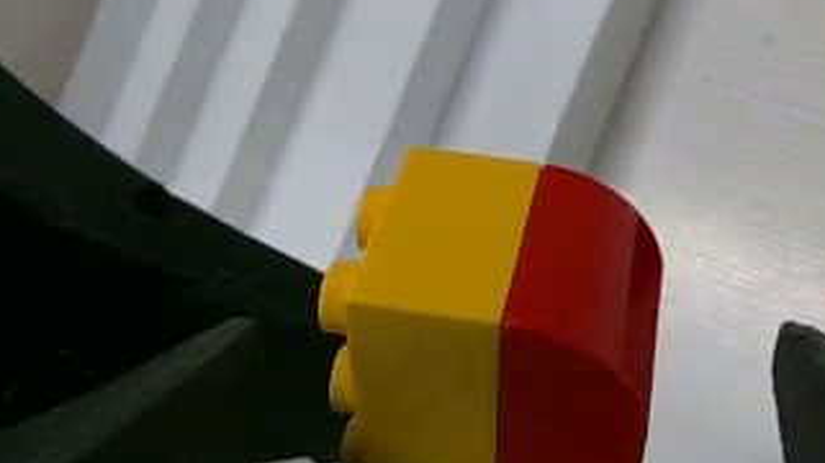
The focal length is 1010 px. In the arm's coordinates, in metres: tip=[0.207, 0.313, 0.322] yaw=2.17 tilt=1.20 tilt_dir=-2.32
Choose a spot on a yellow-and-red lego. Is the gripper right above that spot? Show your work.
Yellow-and-red lego: at (494, 309)
Where the gripper would land: (514, 348)
Offset right in the picture ~ 0.014 m
Offset up in the picture ~ 0.000 m
Picture right, in the arm's axes = (cos(yaw), sin(yaw)) = (cos(2.17), sin(2.17)) = (-0.564, 0.826)
Picture up, in the arm's axes = (-sin(yaw), cos(yaw)) = (-0.826, -0.564)
Move = offset right * picture right + offset up * picture up = 0.014 * (-0.564, 0.826) + 0.000 * (-0.826, -0.564) = (-0.008, 0.012) m
Goal = tip + move = (0.207, 0.313) + (-0.008, 0.012) = (0.199, 0.325) m
Distance to move = sqrt((-0.008)**2 + 0.012**2) = 0.014 m
Lined up (within 0.02 m)? 0.014 < 0.02, so yes
